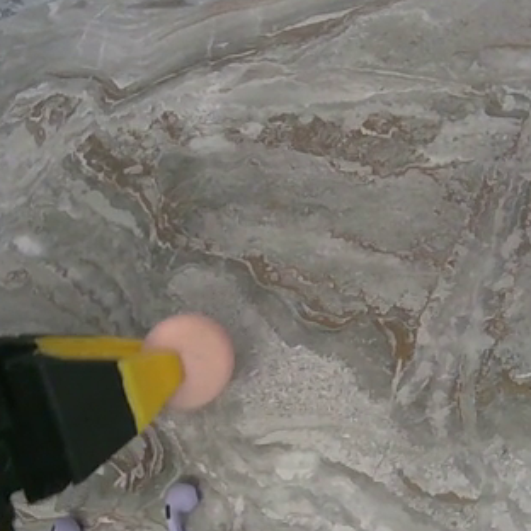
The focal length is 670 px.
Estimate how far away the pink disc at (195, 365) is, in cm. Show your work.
Actual span ≈ 4.8 cm
Endpoints: (177, 316), (209, 400)
Span in pixels = √((209 - 177)² + (400 - 316)²) = 90 px
Distance = focal length · actual span / span in pixels = 670 · 4.8 / 90 = 35.7 cm
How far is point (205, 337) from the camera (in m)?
0.342
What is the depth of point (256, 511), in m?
0.344
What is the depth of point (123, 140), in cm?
49.2
